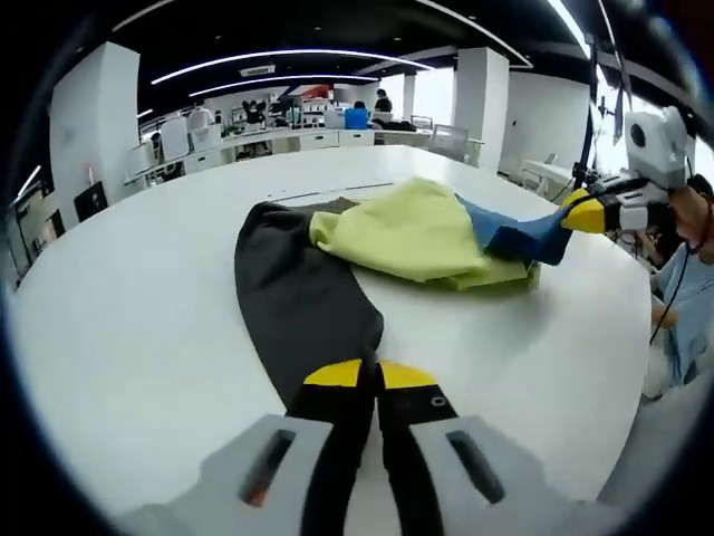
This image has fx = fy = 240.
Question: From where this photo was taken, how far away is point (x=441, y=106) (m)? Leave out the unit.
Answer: 4.252

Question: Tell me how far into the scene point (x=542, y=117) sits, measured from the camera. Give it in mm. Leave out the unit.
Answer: 2812

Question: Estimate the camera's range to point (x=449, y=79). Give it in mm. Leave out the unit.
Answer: 3747

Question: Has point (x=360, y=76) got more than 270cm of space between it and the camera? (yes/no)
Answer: Yes

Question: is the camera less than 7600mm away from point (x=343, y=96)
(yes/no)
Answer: Yes

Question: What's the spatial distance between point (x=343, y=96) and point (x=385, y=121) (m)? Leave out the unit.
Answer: 3.479

